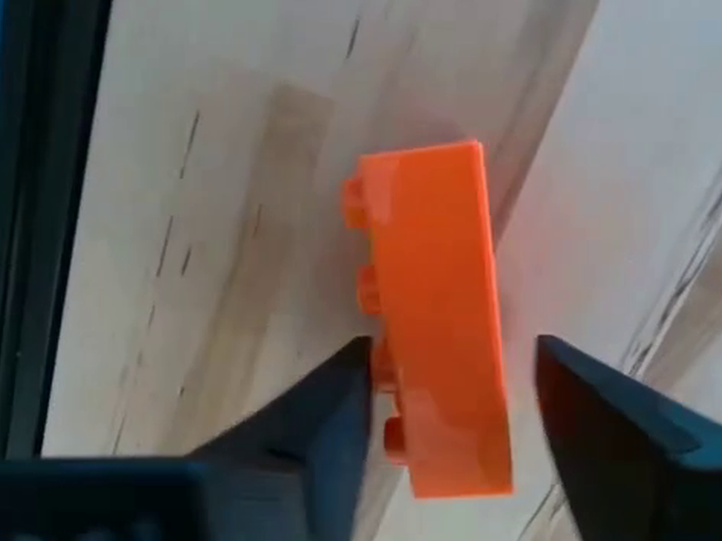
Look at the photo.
From the point at (344, 486), how far is the orange studded block at (435, 315) in cm?
Answer:
3.1 centimetres
Is the camera more than 16 centimetres away from the point at (335, 451)?
Answer:
no
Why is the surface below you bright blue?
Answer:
It isn't blue; it's pale with brownish, wood-like streaks
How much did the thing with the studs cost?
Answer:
I can't tell its price from a photo
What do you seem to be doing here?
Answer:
Picking up an orange toy brick
Find the real distance, not the image one, between the point at (205, 248) and the point at (699, 350). I need it in cm.
Answer:
11.9 centimetres
Does the point at (205, 248) appear closer to the camera than the orange studded block at (435, 315) in this picture?
Answer:
no
